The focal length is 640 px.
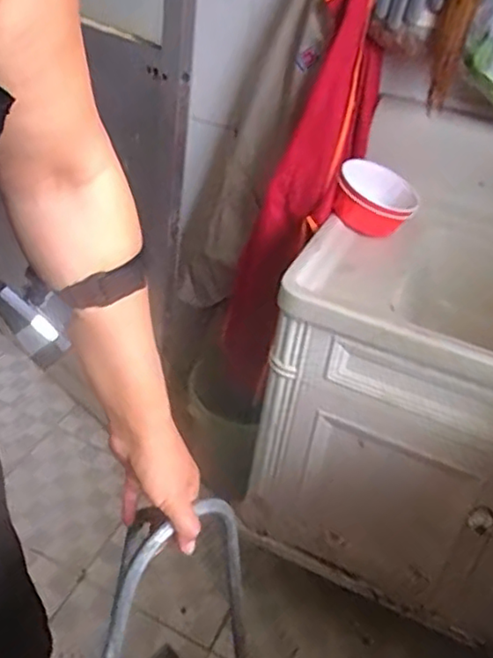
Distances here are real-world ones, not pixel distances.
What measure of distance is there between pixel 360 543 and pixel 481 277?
20.89 inches

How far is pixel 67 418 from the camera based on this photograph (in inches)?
66.38

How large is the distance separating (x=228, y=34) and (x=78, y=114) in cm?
101.2

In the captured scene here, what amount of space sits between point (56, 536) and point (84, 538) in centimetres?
6.2

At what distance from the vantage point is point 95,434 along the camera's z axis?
164.0 centimetres

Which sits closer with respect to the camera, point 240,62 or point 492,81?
point 492,81

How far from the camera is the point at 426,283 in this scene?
126.5cm

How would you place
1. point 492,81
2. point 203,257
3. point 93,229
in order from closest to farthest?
point 93,229
point 492,81
point 203,257

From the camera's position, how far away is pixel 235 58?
1275mm

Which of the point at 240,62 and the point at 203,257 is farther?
the point at 203,257

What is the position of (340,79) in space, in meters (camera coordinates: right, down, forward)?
(0.162, -0.429, 1.061)

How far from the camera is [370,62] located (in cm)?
114.5

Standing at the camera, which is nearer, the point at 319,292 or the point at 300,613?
the point at 319,292

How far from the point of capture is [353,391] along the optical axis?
38.33 inches

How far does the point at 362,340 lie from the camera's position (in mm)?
899

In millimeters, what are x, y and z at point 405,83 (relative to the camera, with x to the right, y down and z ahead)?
(286, -441, 1109)

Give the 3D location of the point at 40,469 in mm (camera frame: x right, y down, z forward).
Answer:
(-490, 331, 1557)

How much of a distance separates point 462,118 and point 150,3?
58.7 centimetres

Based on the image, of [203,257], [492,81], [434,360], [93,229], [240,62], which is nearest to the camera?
[93,229]

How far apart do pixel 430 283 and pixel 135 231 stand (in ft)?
2.954

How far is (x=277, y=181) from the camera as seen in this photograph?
1172 mm

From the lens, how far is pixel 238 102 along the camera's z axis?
1.284 m

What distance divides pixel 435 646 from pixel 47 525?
2.723ft
